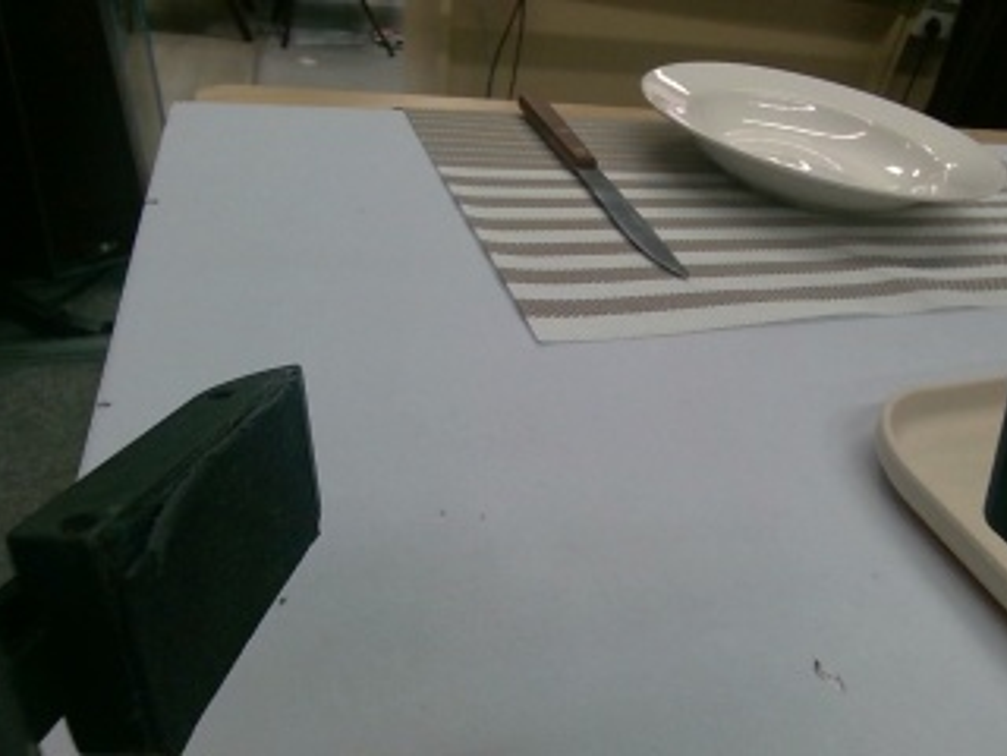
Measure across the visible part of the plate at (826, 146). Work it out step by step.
Physical size ≈ 19.0 cm
Opposite edges: (647, 95), (992, 194)
Size in pixels = √((992 − 647)² + (194 − 95)²) = 359 px
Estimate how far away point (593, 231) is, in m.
0.31
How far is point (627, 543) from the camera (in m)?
0.17
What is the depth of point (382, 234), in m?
0.28
